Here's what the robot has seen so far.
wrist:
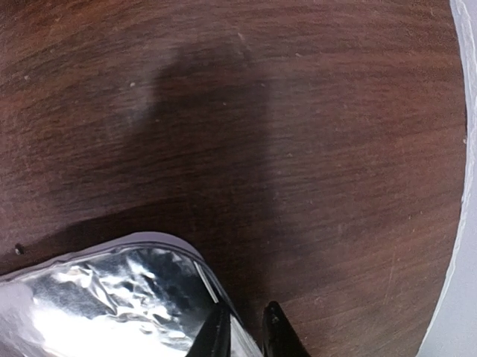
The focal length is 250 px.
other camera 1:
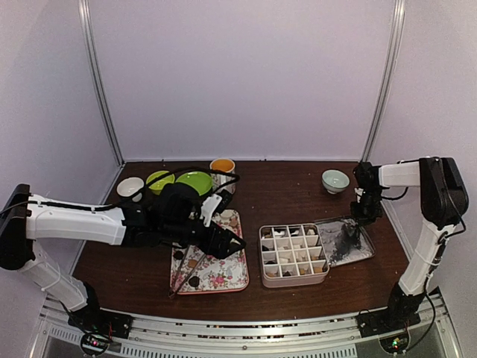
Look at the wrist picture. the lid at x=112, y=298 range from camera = 82 millimeters
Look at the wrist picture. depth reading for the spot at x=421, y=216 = 103 millimeters
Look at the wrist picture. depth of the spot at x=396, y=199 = 97 millimeters
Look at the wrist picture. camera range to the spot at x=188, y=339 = 92 millimeters
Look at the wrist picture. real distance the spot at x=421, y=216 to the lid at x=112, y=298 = 145 millimeters
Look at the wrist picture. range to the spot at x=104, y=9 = 62 millimeters
